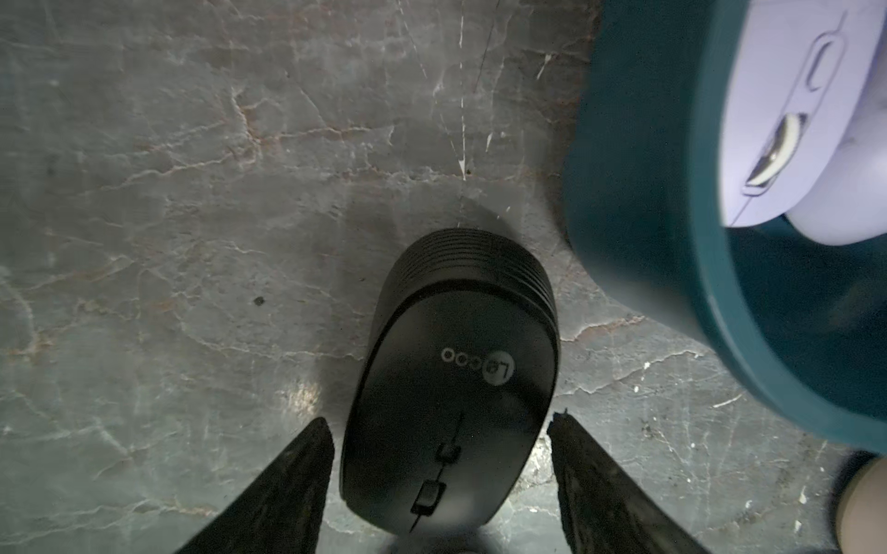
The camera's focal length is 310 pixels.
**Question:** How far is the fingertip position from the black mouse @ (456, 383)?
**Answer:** 0.9 inches

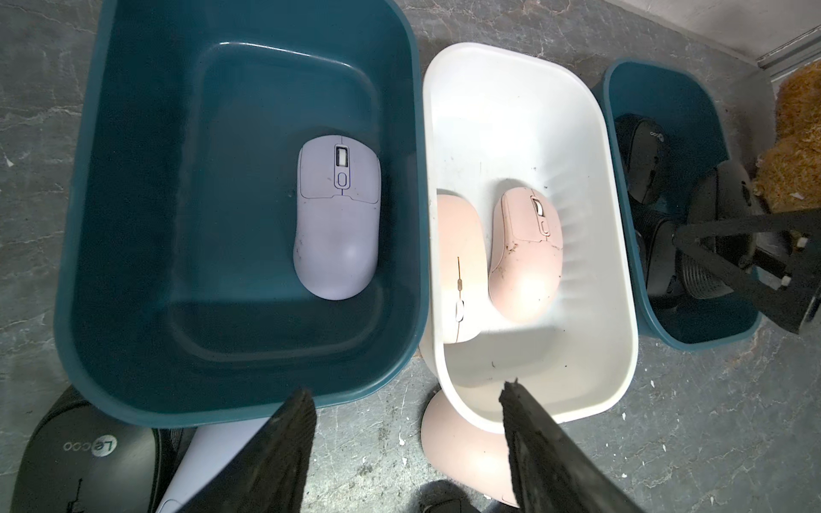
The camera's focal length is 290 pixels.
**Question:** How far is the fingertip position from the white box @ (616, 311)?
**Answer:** 7.9 inches

